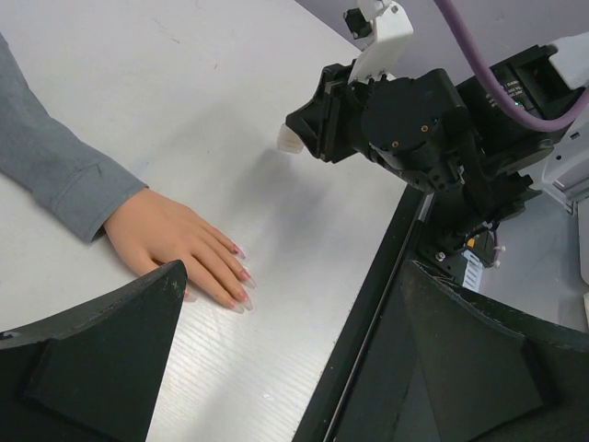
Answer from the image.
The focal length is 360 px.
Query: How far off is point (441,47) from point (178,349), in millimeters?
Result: That's roughly 692 millimeters.
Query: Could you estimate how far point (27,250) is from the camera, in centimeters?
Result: About 33.4 centimeters from the camera.
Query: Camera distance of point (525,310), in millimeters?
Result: Estimated at 552 millimeters.
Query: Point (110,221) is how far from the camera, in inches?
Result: 13.5 inches or so.
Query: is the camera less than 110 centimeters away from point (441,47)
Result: yes
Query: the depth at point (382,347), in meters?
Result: Looks like 0.429 meters.
